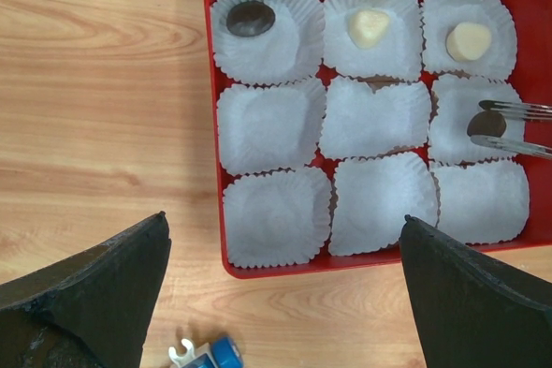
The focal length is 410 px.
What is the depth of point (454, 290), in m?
0.102
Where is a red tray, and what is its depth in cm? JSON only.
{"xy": [544, 65], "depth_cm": 30.1}
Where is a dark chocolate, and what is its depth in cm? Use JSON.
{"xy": [486, 124], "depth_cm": 31.8}
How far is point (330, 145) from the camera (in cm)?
30.8
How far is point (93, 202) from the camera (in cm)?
30.1
